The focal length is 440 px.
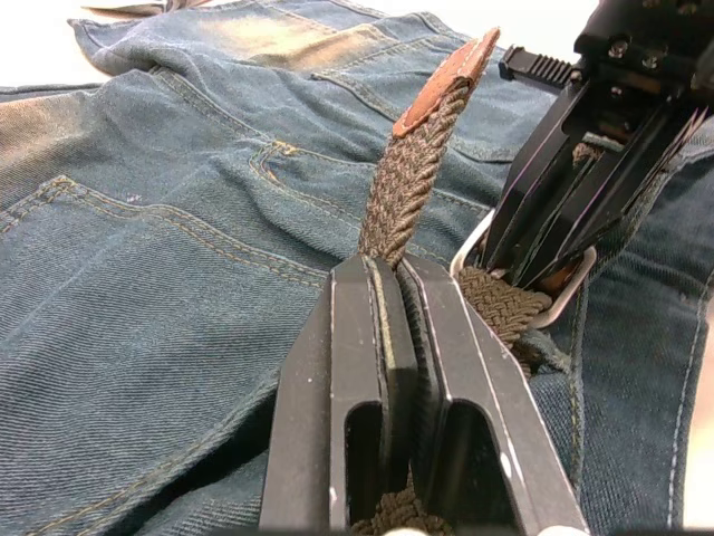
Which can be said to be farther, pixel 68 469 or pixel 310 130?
pixel 310 130

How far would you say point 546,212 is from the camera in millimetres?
164

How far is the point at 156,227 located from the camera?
202 millimetres

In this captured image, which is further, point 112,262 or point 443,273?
point 112,262

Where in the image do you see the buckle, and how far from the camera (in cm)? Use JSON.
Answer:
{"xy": [557, 306], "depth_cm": 16.1}

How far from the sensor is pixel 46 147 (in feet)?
0.762

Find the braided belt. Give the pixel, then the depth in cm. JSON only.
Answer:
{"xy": [406, 185], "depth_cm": 9.9}

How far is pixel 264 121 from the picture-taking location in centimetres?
28.4

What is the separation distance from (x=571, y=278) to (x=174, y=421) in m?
0.150

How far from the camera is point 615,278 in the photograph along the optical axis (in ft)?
0.598

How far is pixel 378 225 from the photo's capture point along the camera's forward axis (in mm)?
104

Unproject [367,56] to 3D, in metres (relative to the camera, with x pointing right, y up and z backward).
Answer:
(0.010, 0.179, -0.376)

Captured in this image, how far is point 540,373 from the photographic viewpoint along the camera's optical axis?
0.146 metres

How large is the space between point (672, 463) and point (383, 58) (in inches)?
13.60

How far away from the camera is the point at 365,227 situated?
0.115 meters

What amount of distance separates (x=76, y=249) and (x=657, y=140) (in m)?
0.232

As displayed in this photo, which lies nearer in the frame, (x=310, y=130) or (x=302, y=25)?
(x=310, y=130)

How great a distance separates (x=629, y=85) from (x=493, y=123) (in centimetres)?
14.9

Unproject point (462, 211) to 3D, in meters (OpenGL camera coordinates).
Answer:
(0.050, 0.026, -0.208)
